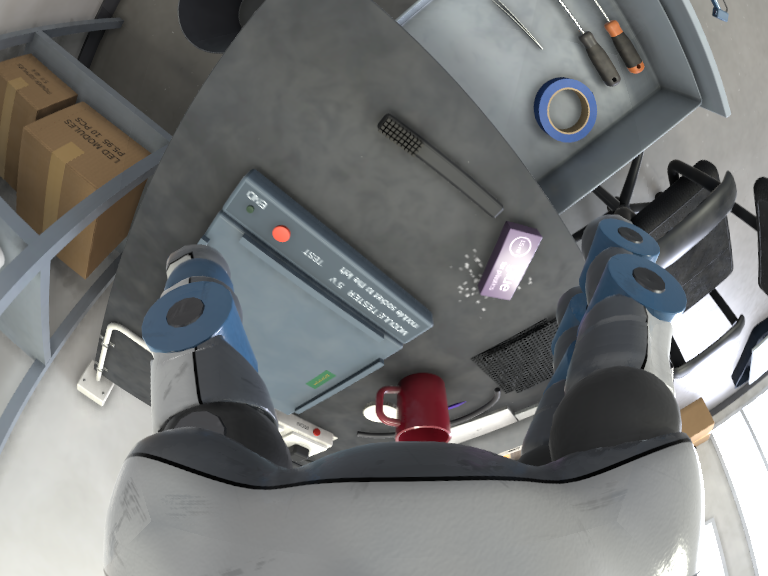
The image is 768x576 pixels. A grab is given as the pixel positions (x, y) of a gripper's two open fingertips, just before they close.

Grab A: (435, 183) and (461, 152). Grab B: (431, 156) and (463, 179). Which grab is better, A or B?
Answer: A

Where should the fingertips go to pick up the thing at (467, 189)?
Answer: [[431, 180], [459, 150]]

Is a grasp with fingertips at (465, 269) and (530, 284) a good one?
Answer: Yes

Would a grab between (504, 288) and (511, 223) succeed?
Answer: No

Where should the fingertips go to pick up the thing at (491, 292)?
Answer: [[472, 250], [540, 265]]

